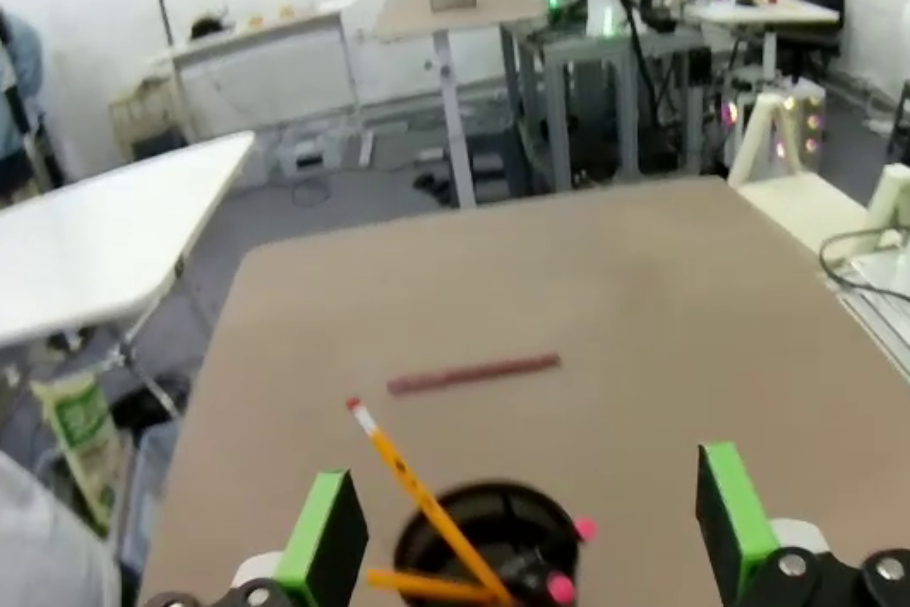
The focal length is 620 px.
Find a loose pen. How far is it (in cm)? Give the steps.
Location: (475, 374)
Edges: (388, 389), (559, 357)
Size in pixels = √((559 − 388)² + (389 − 357)²) = 174 px
Physical size ≈ 14.2 cm
Distance from the camera = focal length × physical size ÷ size in pixels = 620 × 14.2 ÷ 174 = 50.6 cm
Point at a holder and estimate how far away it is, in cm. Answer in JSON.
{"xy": [485, 580], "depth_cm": 26.7}
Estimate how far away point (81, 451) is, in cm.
134.8
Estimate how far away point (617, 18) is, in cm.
215.4
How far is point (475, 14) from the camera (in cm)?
205.3
